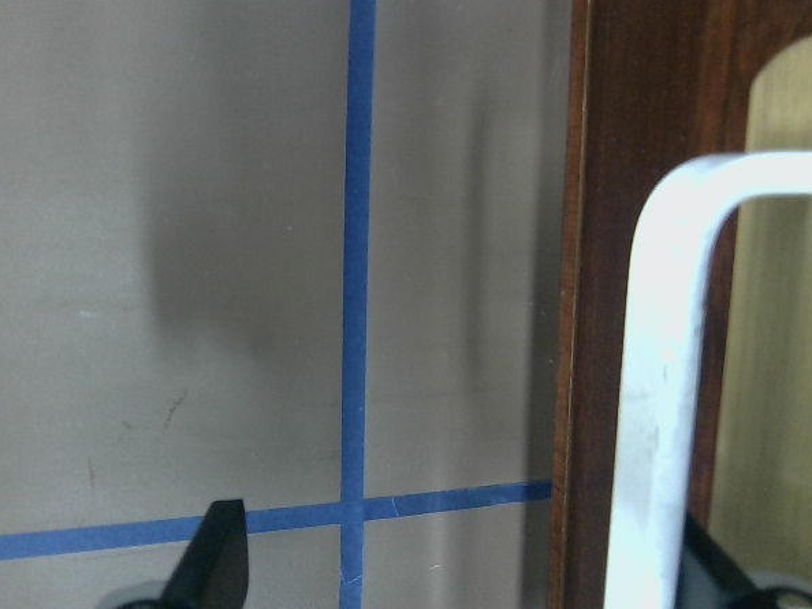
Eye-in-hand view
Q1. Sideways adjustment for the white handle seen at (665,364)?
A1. Looks like 4.8 cm to the right.

